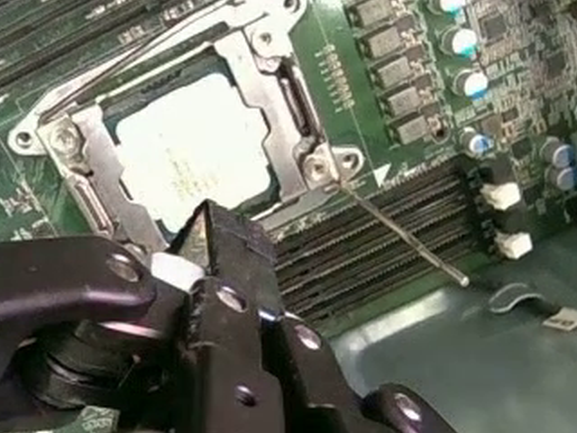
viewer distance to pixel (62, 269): 10 cm
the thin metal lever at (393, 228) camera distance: 27 cm
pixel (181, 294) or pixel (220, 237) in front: pixel (181, 294)
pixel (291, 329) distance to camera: 14 cm
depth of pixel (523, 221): 26 cm
